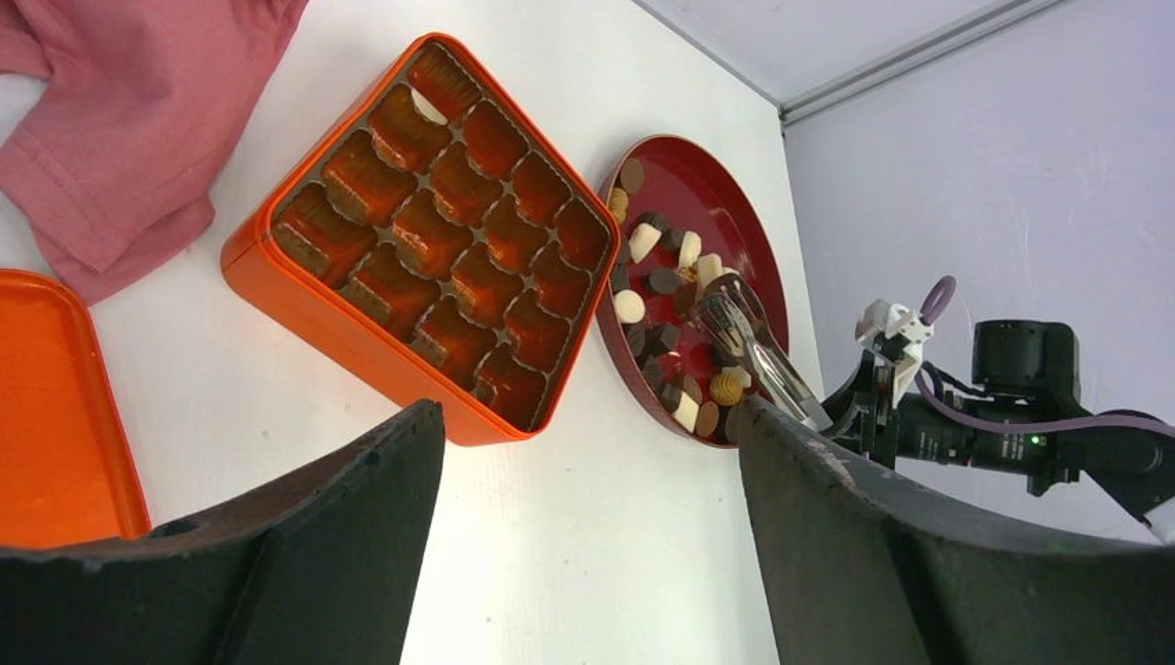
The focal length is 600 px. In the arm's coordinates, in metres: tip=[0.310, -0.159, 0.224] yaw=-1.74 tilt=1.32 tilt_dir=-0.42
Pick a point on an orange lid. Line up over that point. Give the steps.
Orange lid: pixel (71, 495)
Where the gripper would land: (282, 475)
Offset right in the image ≈ -0.077 m
Offset up in the image ≈ -0.013 m
Image right, in the arm's axes = (cos(yaw), sin(yaw)) = (cos(-1.74), sin(-1.74)) = (-0.168, -0.986)
Image up, in the arm's axes = (-sin(yaw), cos(yaw)) = (0.986, -0.168)
Move = offset right · image right + offset up · image up = -0.077 · (-0.168, -0.986) + (-0.013) · (0.986, -0.168) = (0.000, 0.078) m
New position = tip + move = (0.310, -0.159) + (0.000, 0.078) = (0.310, -0.081) m
Length of the move = √(0.000² + 0.078²) = 0.078 m
Lined up to begin with (within 0.02 m)? 0.078 ≥ 0.02, so no
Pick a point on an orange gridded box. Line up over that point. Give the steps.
Orange gridded box: pixel (426, 248)
Where the gripper would land: (282, 475)
Offset right in the image ≈ 0.045 m
Offset up in the image ≈ 0.126 m
Image right, in the arm's axes = (cos(yaw), sin(yaw)) = (cos(-1.74), sin(-1.74)) = (-0.168, -0.986)
Image up, in the arm's axes = (-sin(yaw), cos(yaw)) = (0.986, -0.168)
Move = offset right · image right + offset up · image up = 0.045 · (-0.168, -0.986) + 0.126 · (0.986, -0.168) = (0.117, -0.066) m
New position = tip + move = (0.310, -0.159) + (0.117, -0.066) = (0.427, -0.225) m
Length of the move = √(0.117² + (-0.066)²) = 0.134 m
Lined up to begin with (within 0.02 m)? 0.134 ≥ 0.02, so no
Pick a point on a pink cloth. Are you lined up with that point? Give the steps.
Pink cloth: pixel (157, 65)
Where the gripper would land: (282, 475)
Offset right in the image ≈ -0.092 m
Offset up in the image ≈ 0.155 m
Image right, in the arm's axes = (cos(yaw), sin(yaw)) = (cos(-1.74), sin(-1.74)) = (-0.168, -0.986)
Image up, in the arm's axes = (-sin(yaw), cos(yaw)) = (0.986, -0.168)
Move = offset right · image right + offset up · image up = -0.092 · (-0.168, -0.986) + 0.155 · (0.986, -0.168) = (0.168, 0.065) m
New position = tip + move = (0.310, -0.159) + (0.168, 0.065) = (0.478, -0.094) m
Length of the move = √(0.168² + 0.065²) = 0.180 m
Lined up (within 0.02 m)? 0.180 ≥ 0.02, so no
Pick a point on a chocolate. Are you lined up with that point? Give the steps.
Chocolate: pixel (663, 280)
Where the gripper would land: (282, 475)
Offset right in the image ≈ 0.281 m
Offset up in the image ≈ 0.187 m
Image right, in the arm's axes = (cos(yaw), sin(yaw)) = (cos(-1.74), sin(-1.74)) = (-0.168, -0.986)
Image up, in the arm's axes = (-sin(yaw), cos(yaw)) = (0.986, -0.168)
Move = offset right · image right + offset up · image up = 0.281 · (-0.168, -0.986) + 0.187 · (0.986, -0.168) = (0.137, -0.308) m
New position = tip + move = (0.310, -0.159) + (0.137, -0.308) = (0.447, -0.467) m
Length of the move = √(0.137² + (-0.308)²) = 0.337 m
Lined up (within 0.02 m)? 0.337 ≥ 0.02, so no
